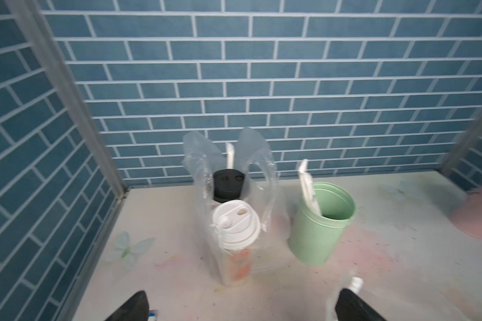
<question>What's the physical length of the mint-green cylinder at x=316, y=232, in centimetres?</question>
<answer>18.1 centimetres.</answer>
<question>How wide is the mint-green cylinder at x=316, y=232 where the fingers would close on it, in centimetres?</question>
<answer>Maybe 9.8 centimetres.</answer>
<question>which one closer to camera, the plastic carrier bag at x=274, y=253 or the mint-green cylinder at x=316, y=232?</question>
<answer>Closer: the mint-green cylinder</answer>
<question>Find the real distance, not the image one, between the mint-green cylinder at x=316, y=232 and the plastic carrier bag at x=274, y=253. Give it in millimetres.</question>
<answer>Best guess: 127 millimetres.</answer>
